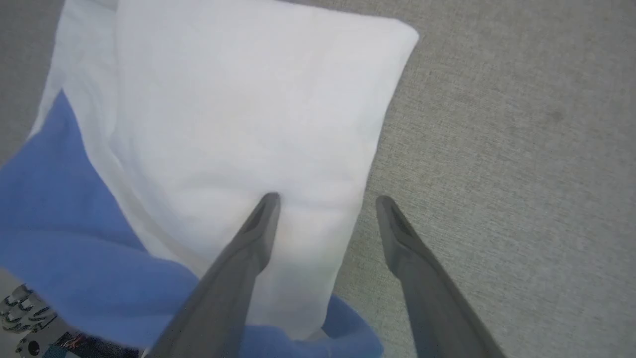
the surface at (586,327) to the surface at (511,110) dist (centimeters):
12.3
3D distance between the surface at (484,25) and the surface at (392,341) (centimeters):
18.1
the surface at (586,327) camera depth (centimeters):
12.2
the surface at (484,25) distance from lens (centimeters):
13.4
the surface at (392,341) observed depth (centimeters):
13.0
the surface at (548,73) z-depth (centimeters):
13.1
